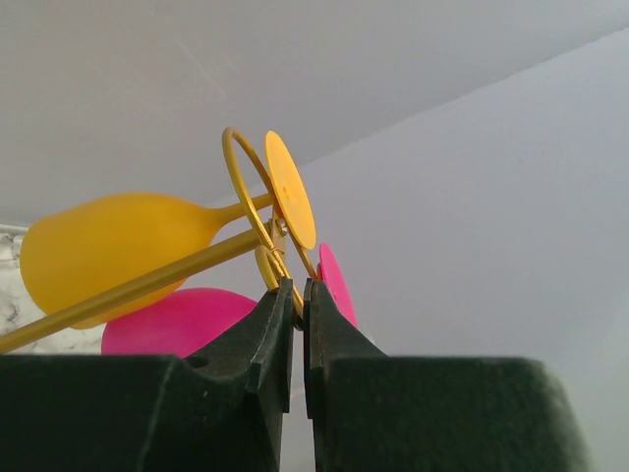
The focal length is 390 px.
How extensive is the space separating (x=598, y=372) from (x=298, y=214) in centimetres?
53.0

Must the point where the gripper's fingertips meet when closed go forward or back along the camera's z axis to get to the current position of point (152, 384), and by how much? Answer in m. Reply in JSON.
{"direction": "back", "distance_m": 0.117}

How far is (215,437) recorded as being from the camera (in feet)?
0.15

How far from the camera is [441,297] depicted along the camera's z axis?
568mm

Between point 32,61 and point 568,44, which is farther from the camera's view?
point 568,44

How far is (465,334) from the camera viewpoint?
1.825ft

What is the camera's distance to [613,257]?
52.6cm

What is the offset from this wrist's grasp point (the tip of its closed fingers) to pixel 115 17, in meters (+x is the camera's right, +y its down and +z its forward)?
(-0.124, -0.163, 0.097)

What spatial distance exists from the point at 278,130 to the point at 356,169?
0.17 m

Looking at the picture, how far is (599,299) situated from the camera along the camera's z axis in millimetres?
525

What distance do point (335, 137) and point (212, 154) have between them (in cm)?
18.6

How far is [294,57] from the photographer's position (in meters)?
0.36

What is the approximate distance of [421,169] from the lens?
590mm

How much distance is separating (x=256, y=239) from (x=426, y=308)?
0.46 meters

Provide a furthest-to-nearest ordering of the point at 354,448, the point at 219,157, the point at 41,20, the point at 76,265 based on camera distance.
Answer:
the point at 219,157, the point at 41,20, the point at 76,265, the point at 354,448

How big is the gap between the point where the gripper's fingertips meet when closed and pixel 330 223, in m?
0.46

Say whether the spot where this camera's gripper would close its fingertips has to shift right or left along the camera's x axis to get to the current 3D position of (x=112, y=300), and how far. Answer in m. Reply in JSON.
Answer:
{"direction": "left", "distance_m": 0.081}

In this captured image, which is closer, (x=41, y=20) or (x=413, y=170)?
(x=41, y=20)

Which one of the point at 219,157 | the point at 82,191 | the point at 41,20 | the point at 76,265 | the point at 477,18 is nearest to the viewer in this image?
the point at 76,265

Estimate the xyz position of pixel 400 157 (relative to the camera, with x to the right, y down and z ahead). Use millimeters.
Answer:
(128, -129, 598)

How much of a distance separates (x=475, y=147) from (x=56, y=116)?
0.53 metres

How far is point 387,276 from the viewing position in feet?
1.93

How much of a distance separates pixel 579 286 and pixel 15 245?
0.72 metres

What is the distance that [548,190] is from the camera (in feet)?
1.81

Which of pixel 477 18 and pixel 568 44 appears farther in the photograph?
pixel 568 44

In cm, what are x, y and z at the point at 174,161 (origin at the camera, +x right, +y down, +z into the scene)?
(-17.2, -9.5, 46.1)

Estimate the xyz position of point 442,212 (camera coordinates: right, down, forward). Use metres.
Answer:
(0.188, -0.042, 0.579)
